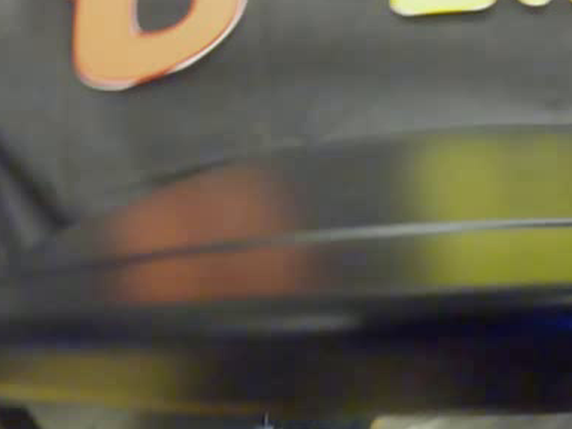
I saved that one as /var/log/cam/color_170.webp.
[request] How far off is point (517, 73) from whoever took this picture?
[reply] The camera is 461 mm from point (517, 73).
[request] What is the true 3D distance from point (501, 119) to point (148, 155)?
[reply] That's roughly 431 mm.
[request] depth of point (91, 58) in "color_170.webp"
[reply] Maybe 660 mm.
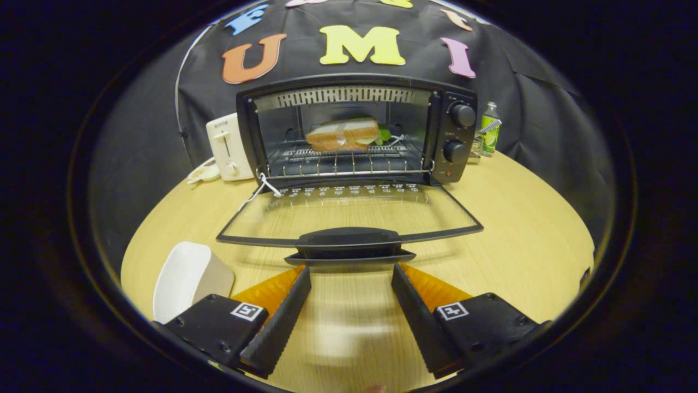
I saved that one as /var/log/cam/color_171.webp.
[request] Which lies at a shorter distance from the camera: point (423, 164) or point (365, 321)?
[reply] Point (365, 321) sits closer.
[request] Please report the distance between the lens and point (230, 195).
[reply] Roughly 290 mm.
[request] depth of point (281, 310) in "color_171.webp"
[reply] Roughly 80 mm.
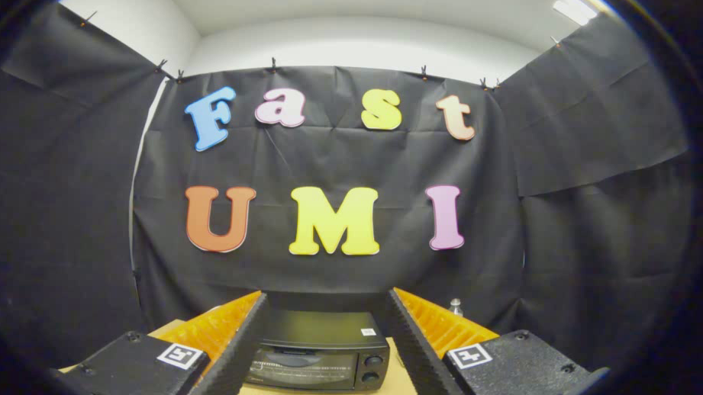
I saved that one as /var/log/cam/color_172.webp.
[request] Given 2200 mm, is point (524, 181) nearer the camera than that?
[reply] Yep.
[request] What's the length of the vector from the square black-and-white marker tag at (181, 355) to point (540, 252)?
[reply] Just about 1261 mm.
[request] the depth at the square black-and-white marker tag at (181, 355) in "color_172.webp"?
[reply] Maybe 55 mm.
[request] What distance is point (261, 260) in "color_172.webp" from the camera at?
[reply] It's roughly 847 mm from the lens.
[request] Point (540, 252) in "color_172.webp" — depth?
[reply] The depth is 880 mm.
